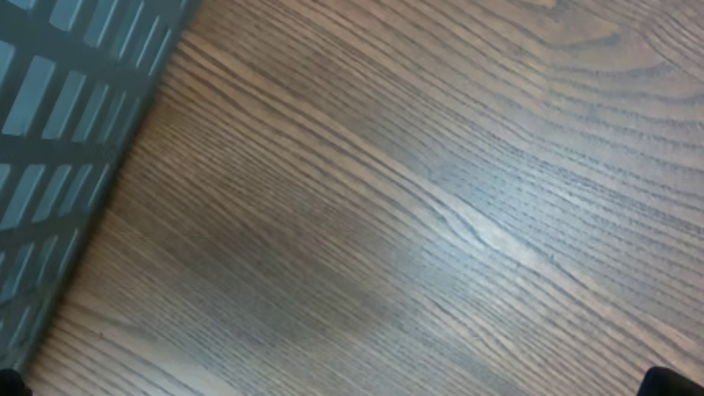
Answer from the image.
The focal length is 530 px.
Please tell me the depth of pixel 20,329 as seen from the camera. Approximately 9.4 inches.
Guess how far pixel 383,13 is from the lens. Approximately 11.8 inches.
distance camera pixel 629,166 Approximately 11.8 inches.
Would you say pixel 568,13 or pixel 22,46 is farther from the camera? Pixel 568,13.
How far into the scene is pixel 621,82, counting from the camera? Approximately 11.8 inches.
How far off is pixel 629,166 from pixel 383,13? Approximately 6.2 inches.
i need the depth for pixel 215,81 Approximately 11.8 inches.
Between pixel 215,81 and pixel 621,82, how far is it? Approximately 8.8 inches.
